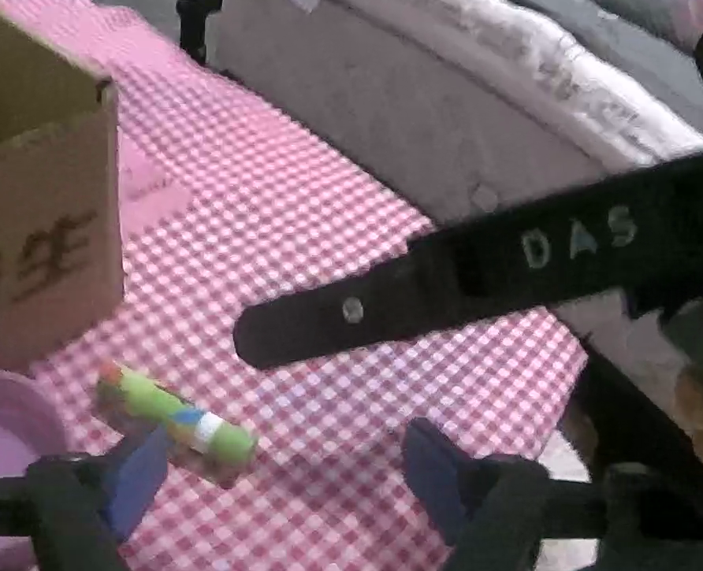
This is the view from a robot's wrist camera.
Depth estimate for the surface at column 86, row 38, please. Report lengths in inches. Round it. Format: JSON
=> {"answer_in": 15}
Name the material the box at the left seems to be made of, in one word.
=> Cardboard
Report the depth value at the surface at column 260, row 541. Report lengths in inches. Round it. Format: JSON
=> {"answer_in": 7}
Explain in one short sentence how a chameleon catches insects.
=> A chameleon catches insects by shooting out its long, sticky tongue.
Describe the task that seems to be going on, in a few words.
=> Picking up a tabletop item
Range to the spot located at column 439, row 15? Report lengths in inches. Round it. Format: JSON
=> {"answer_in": 19}
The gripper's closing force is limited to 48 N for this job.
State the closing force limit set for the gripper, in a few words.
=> 48 N
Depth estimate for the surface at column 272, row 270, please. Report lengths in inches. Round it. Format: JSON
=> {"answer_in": 11}
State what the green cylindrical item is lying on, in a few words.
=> A checkered tablecloth
